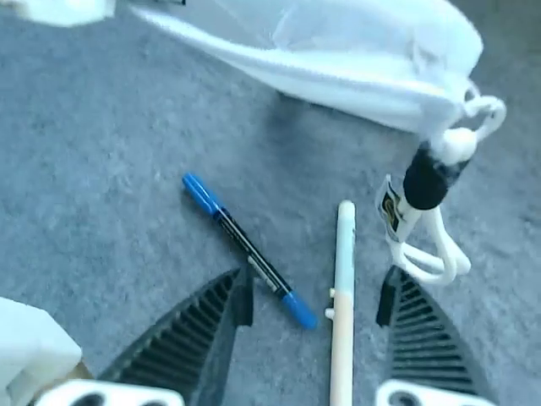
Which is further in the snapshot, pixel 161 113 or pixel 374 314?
pixel 161 113

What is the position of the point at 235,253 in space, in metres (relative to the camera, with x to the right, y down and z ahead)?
(-0.031, 0.034, 0.257)

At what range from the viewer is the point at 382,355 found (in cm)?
22.4

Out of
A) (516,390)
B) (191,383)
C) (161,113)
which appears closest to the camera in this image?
(191,383)

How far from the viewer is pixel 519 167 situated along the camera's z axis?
27.6cm

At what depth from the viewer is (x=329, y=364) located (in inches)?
8.81

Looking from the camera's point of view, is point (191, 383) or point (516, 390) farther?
point (516, 390)

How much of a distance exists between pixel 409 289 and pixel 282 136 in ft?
0.673

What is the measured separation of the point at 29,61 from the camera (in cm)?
35.2

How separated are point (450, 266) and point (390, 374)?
11.5cm

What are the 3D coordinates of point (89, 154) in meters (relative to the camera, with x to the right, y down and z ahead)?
(-0.150, -0.038, 0.299)

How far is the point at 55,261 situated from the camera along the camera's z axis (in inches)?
10.23

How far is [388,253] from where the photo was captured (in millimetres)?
252

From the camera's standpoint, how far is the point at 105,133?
30.8cm

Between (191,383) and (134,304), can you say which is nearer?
(191,383)

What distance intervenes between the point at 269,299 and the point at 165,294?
0.067 metres

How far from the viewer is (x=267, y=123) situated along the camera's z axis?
1.002 feet

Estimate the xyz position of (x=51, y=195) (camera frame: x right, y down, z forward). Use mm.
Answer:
(-170, -6, 284)

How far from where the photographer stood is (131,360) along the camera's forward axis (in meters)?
0.083

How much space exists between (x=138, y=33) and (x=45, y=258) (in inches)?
8.81

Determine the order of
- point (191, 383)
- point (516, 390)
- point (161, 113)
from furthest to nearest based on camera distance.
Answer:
1. point (161, 113)
2. point (516, 390)
3. point (191, 383)

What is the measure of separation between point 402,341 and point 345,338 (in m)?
0.137

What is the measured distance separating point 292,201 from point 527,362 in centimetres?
17.2
